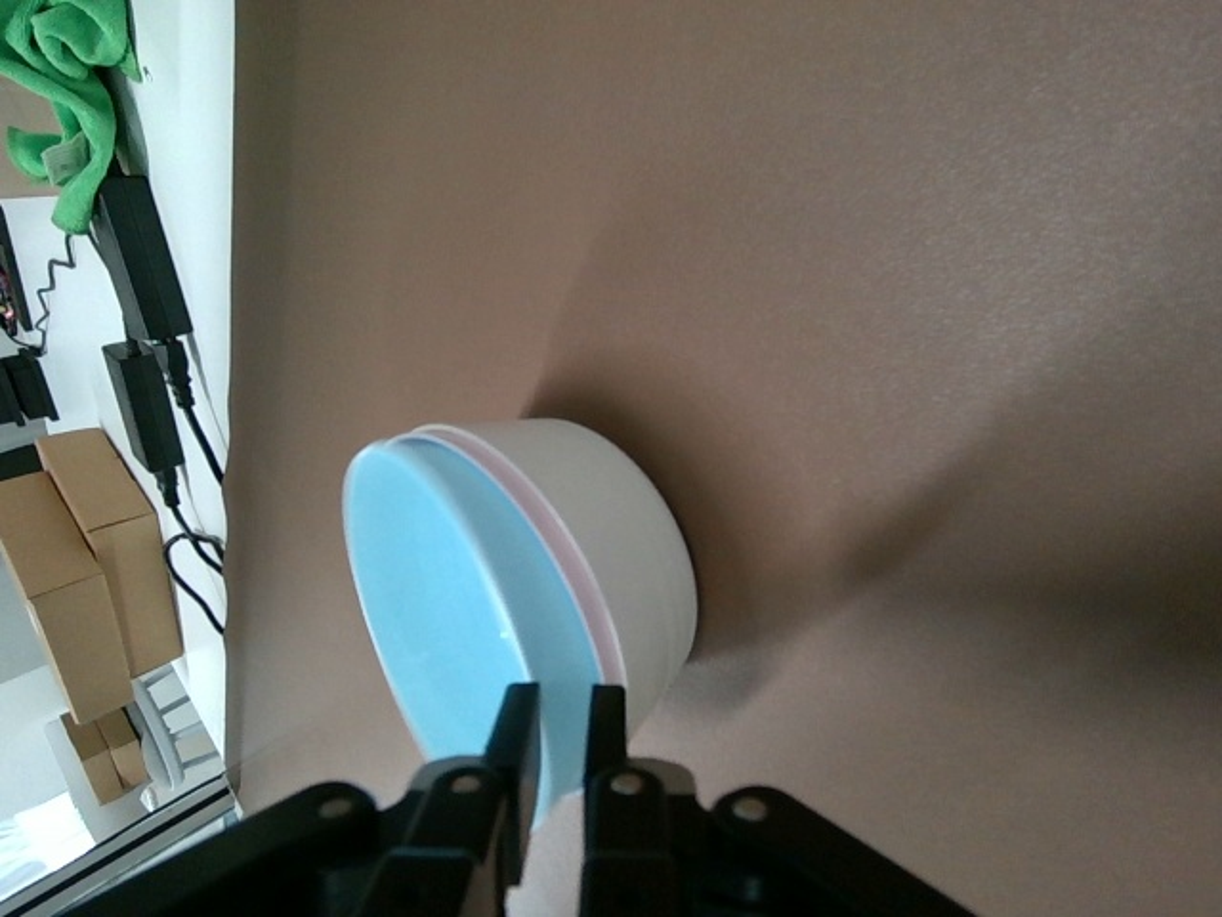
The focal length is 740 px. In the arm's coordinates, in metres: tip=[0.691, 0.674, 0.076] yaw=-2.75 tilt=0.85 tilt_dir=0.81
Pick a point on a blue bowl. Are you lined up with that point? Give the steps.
Blue bowl: at (472, 612)
Where the gripper would land, going straight down: (765, 591)
Offset right in the image ≈ -0.101 m
Offset up in the image ≈ -0.040 m
Image right, in the arm's axes = (cos(yaw), sin(yaw)) = (cos(-2.75), sin(-2.75)) = (-0.924, -0.382)
Image up, in the arm's axes = (-sin(yaw), cos(yaw)) = (0.382, -0.924)
Move = offset right × image right + offset up × image up = -0.101 × (-0.924, -0.382) + (-0.040) × (0.382, -0.924) = (0.078, 0.076) m
New position = tip + move = (0.691, 0.674) + (0.078, 0.076) = (0.769, 0.750) m
Length of the move = √(0.078² + 0.076²) = 0.109 m
Lined up (within 0.02 m)? 0.109 ≥ 0.02, so no
